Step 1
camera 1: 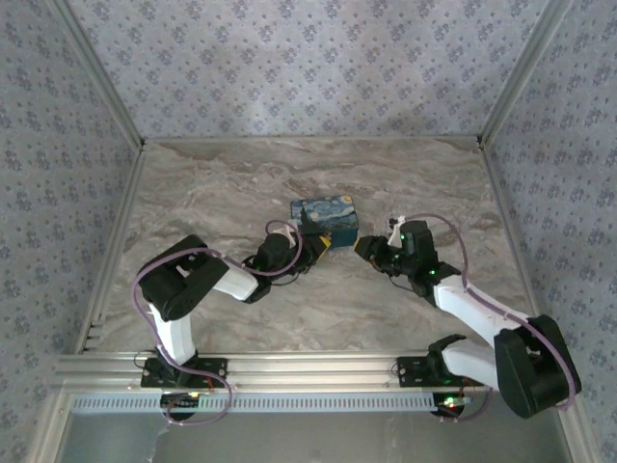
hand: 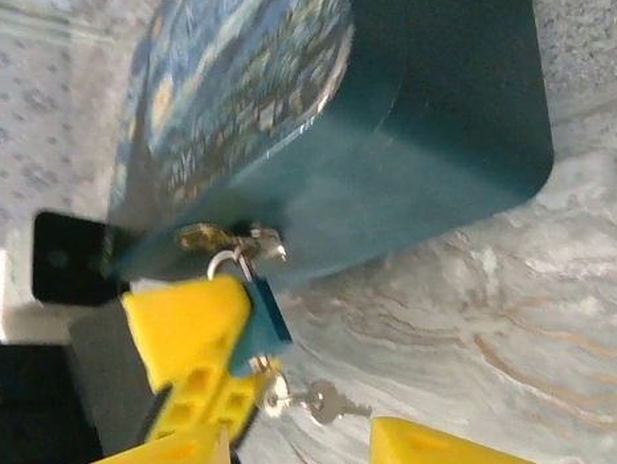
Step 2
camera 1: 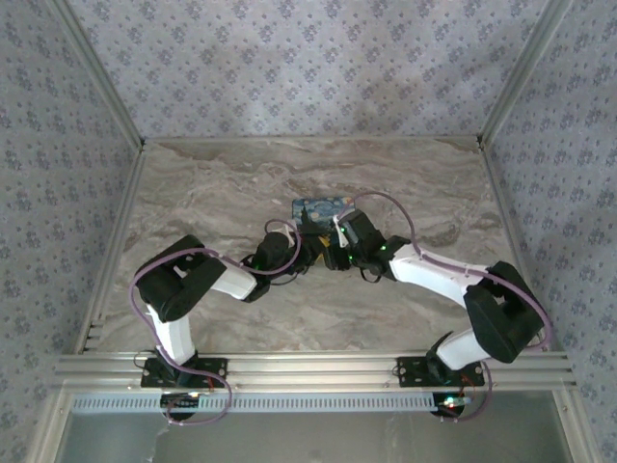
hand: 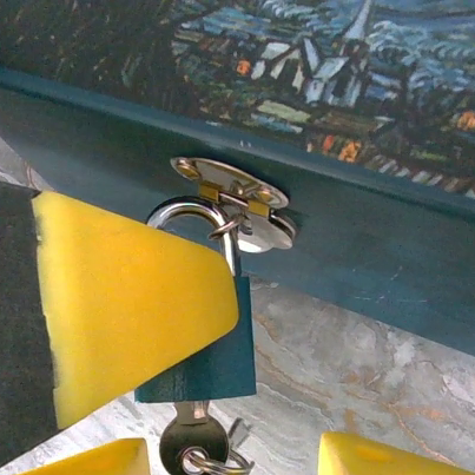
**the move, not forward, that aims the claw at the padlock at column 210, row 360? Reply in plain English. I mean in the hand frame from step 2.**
Move the gripper 0.5 centimetres to the left and 2.0 centimetres up.

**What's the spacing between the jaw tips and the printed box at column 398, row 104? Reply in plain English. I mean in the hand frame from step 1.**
The gap is 7.0 centimetres.

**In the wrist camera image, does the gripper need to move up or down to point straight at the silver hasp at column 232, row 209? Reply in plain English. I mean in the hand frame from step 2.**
I'd say up.

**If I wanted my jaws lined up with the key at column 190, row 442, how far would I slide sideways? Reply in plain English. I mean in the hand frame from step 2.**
It comes to 0.8 centimetres to the left.

